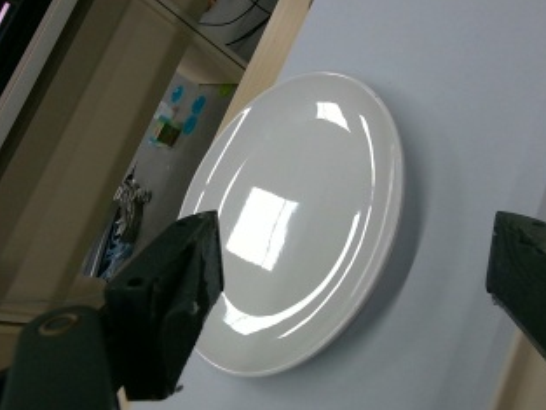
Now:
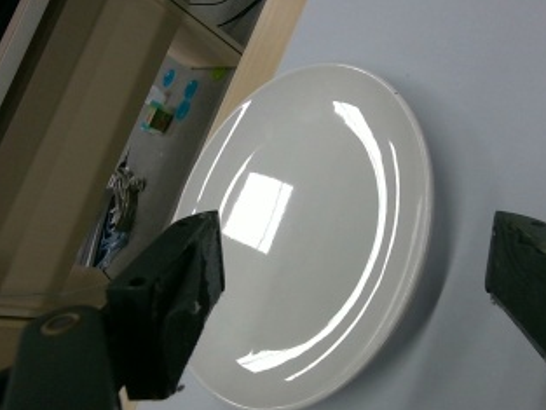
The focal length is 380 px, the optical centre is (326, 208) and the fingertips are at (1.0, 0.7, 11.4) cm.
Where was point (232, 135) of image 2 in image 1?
[234, 137]
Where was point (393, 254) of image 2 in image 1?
[365, 242]
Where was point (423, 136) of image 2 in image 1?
[398, 136]
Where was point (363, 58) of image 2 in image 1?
[354, 68]
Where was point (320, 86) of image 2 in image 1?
[313, 92]
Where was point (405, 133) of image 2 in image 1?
[383, 133]
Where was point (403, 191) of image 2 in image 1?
[377, 186]
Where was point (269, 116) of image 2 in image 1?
[267, 120]
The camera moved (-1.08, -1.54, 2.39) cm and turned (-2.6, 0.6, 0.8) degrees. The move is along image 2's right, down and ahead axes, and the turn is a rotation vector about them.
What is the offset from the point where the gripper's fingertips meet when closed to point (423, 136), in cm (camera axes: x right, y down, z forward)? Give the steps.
Match in image 1: (398, 136)
Lens distortion: small
With the camera's turn undone = (398, 136) rotated by (2.6, -0.6, -0.8) degrees = (393, 117)
Parallax in x = 393 - 423 = -30 px
Pixels from centre = 393 - 326 = 67 px
Depth = (focal length * move right - pixels from centre * move ahead) / parallax = (380 * (-1.08) - 67 * 2.39) / (-30) = (-410.4 - 160.13) / (-30) = -570.53 / (-30) = 19.0 cm
Right of the camera = (x - centre x) * depth / focal length = (423 - 326) * 19.0 / 380 = 4.8 cm
Down from the camera = (y - centre y) * depth / focal length = (136 - 208) * 19.0 / 380 = -3.6 cm
Offset = (right, down, depth) - fingertips = (4.8, -3.6, 19.0) - (1.0, 0.7, 11.4) = (3.8, -4.3, 7.6) cm
Between the fingers? no
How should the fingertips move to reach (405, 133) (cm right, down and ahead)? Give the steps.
Match in image 1: (383, 133)
Lens distortion: small
With the camera's turn undone = (383, 133) rotated by (2.6, -0.6, -0.8) degrees = (378, 114)
Parallax in x = 378 - 405 = -27 px
Pixels from centre = 378 - 326 = 52 px
Depth = (focal length * move right - pixels from centre * move ahead) / parallax = (380 * (-1.08) - 52 * 2.39) / (-27) = (-410.4 - 124.28) / (-27) = -534.68 / (-27) = 19.8 cm
Right of the camera = (x - centre x) * depth / focal length = (405 - 326) * 19.8 / 380 = 4.1 cm
Down from the camera = (y - centre y) * depth / focal length = (133 - 208) * 19.8 / 380 = -3.9 cm
Offset = (right, down, depth) - fingertips = (4.1, -3.9, 19.8) - (1.0, 0.7, 11.4) = (3.1, -4.6, 8.4) cm
Between the fingers? no
